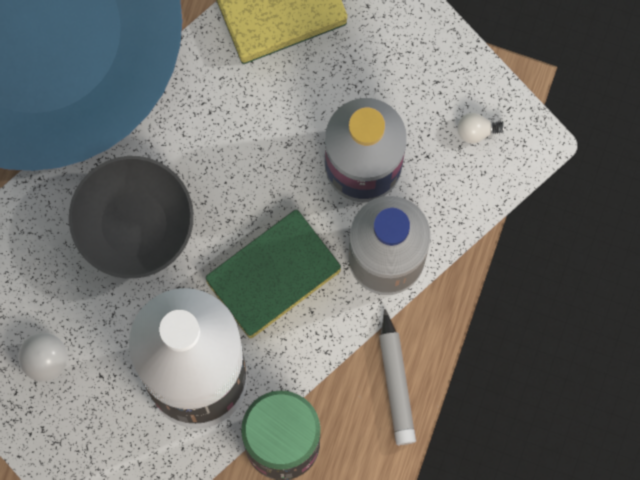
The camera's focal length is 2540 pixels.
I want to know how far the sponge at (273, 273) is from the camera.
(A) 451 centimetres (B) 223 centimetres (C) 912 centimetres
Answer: B
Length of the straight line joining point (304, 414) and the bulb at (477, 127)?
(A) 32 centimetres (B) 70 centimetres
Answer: A
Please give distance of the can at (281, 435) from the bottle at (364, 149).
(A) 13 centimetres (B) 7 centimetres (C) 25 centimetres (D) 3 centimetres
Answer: C
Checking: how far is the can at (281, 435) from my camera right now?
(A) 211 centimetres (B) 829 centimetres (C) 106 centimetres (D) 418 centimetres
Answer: A
